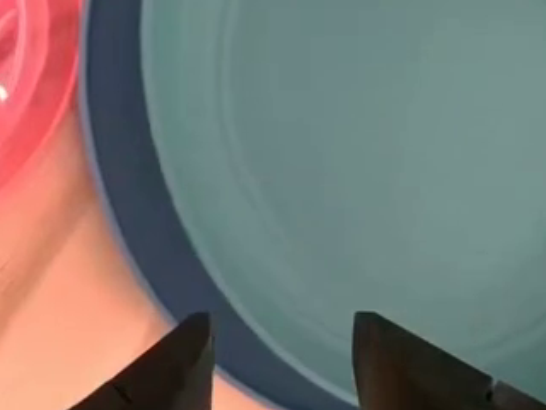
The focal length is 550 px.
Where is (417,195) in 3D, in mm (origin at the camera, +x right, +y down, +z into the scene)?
(57, -3, 225)

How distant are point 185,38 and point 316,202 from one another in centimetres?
7.4

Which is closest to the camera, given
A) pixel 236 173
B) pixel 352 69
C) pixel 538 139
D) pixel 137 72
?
pixel 137 72

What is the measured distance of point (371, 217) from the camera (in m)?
0.217

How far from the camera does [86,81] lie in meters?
0.167

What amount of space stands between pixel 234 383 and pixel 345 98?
4.44 inches

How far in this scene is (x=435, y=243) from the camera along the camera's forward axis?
0.743ft

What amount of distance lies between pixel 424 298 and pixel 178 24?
0.138 m

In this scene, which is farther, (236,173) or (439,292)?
(439,292)

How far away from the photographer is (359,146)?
0.709ft

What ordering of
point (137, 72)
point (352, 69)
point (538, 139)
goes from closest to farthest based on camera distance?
point (137, 72) → point (352, 69) → point (538, 139)

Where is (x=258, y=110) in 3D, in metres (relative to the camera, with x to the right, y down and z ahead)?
(-0.005, -0.033, 0.200)

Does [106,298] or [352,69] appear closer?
[106,298]

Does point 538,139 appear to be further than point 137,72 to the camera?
Yes

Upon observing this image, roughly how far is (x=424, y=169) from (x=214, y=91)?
3.60 inches

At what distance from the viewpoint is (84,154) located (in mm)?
185

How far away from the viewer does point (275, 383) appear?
192mm

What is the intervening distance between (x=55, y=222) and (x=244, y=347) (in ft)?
0.249

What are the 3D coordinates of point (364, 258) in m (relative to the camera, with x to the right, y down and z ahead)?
(0.035, 0.021, 0.214)

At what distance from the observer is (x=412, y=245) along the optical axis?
22.3cm

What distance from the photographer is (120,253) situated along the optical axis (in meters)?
0.188

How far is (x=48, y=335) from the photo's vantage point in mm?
180

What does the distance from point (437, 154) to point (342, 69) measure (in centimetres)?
5.3
